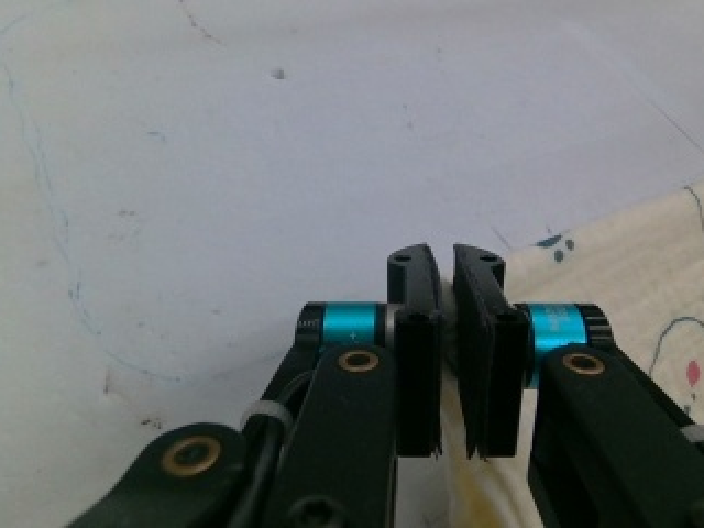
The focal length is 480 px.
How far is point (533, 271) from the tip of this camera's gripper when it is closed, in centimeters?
4.2

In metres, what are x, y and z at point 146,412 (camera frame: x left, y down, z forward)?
(0.050, 0.037, 0.122)

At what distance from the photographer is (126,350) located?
13.0 cm

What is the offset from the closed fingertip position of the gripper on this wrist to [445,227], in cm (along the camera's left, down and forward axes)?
(-1.4, -2.1, 5.9)

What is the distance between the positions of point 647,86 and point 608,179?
97 mm

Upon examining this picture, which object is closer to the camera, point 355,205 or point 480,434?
point 480,434

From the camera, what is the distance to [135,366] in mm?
128

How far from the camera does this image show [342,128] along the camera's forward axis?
7.48 inches

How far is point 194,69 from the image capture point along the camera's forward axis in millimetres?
194

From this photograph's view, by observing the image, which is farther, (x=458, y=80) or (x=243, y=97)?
(x=458, y=80)

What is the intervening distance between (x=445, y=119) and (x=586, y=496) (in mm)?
173

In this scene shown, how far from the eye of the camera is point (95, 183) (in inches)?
6.17

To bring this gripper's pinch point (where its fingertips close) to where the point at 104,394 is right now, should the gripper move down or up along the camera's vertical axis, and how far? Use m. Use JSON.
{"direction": "down", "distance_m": 0.025}

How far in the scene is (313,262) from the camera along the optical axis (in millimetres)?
154

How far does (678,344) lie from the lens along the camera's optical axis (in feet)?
0.509

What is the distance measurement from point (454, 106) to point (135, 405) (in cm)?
17.0

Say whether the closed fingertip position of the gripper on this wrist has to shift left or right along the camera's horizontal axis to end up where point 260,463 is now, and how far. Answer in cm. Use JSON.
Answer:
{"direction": "left", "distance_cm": 3.1}

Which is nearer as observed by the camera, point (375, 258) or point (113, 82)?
point (375, 258)

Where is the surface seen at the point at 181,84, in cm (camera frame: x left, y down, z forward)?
(6.4, -6.8, 18.8)

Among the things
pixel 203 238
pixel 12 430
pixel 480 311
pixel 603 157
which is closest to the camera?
pixel 480 311

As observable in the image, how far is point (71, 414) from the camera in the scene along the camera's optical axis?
0.393 feet

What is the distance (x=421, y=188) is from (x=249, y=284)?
0.075m

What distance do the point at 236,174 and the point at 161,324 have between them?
0.059 m

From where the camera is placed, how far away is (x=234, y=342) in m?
0.136

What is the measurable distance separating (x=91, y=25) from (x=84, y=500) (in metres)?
0.176

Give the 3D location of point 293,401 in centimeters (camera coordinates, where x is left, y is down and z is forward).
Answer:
(0.9, 2.1, 7.3)

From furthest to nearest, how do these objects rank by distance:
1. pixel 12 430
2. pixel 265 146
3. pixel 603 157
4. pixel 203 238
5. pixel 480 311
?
pixel 603 157 → pixel 265 146 → pixel 203 238 → pixel 12 430 → pixel 480 311
